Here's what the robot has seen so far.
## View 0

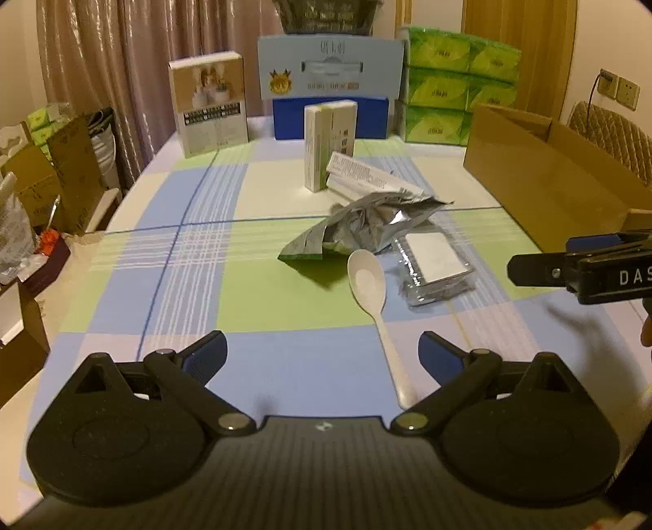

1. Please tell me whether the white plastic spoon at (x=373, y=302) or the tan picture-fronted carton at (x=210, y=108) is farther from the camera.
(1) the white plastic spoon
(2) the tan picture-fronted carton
2
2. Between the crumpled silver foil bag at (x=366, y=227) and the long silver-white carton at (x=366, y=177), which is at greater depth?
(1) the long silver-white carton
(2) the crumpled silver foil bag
1
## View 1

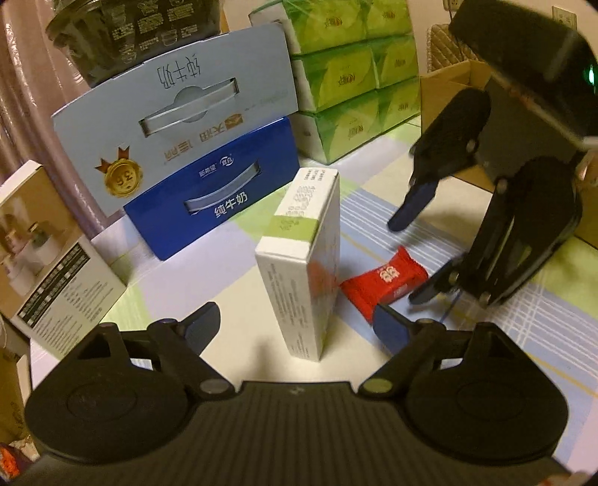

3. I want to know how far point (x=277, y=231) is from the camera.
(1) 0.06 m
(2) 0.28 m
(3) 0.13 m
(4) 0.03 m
3
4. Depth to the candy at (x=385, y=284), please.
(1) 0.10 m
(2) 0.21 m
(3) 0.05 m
2
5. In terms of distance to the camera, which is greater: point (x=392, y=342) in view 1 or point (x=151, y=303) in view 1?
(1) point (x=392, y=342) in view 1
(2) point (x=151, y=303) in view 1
2
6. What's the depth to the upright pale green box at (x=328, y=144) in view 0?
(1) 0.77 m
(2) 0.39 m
2
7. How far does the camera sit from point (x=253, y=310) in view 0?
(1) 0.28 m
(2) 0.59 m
1
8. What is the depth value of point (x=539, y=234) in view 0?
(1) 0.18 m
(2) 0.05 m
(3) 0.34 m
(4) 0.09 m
3
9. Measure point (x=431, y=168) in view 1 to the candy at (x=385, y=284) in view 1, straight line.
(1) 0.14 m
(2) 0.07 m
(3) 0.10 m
3
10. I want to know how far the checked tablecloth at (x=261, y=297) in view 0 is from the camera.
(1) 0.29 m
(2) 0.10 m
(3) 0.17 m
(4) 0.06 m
1
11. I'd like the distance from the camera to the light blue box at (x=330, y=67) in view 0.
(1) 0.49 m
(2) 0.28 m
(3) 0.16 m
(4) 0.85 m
1
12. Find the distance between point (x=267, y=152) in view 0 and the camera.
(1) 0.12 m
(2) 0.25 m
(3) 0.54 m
3
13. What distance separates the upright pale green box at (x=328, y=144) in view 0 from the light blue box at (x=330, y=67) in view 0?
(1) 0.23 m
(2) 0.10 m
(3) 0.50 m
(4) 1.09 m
1
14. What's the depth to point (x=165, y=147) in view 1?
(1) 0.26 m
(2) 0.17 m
1
